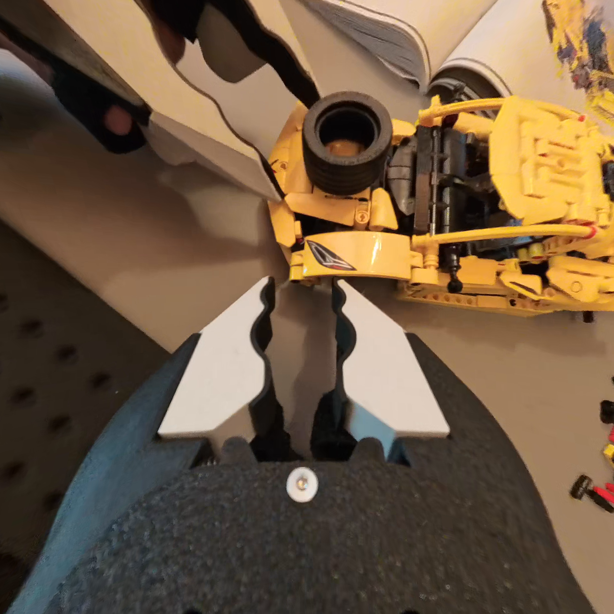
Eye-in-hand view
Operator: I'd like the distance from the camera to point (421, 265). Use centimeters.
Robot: 13.3 cm.
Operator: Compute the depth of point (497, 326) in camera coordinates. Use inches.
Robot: 7.2 in.
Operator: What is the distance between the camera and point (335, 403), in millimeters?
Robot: 79 mm.
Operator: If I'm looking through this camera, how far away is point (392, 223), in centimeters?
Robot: 13.6 cm.
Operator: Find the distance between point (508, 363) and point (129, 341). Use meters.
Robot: 0.239 m.
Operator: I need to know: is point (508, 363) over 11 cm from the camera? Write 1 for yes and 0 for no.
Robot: 1
